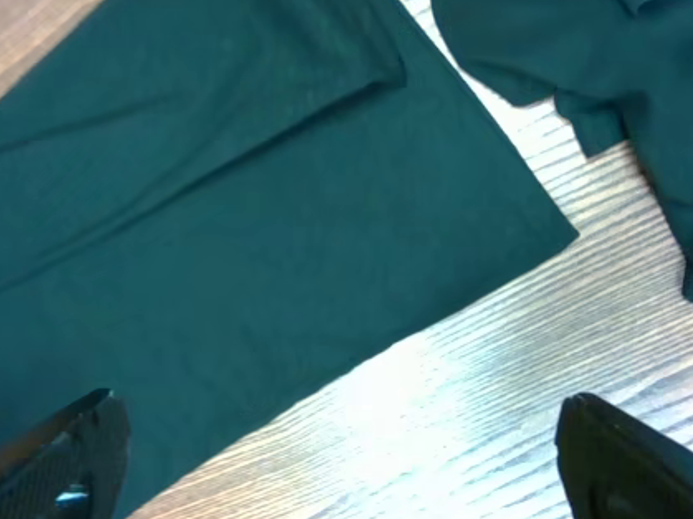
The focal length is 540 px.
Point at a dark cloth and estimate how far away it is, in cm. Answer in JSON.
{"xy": [240, 192], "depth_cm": 35.9}
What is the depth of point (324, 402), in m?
0.346
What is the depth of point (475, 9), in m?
0.312
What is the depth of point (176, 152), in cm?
36.8
